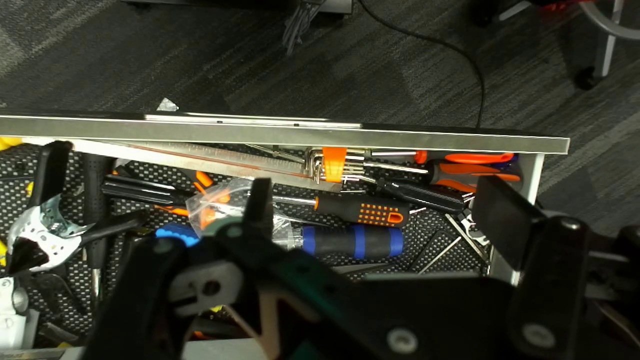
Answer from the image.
[request] How much is the width of the blue-banded handle in millimetres? No need to be exact.
[reply] 37 mm
[request] how big is the blue-banded handle lengthwise
Measure in millimetres. No need to be exact.
[reply] 115 mm
[request] Distance between the spring clamp at (47, 234) and the orange-dotted black screwdriver at (367, 208) please
Measure in millimetres. No need to be exact.
[reply] 323 mm
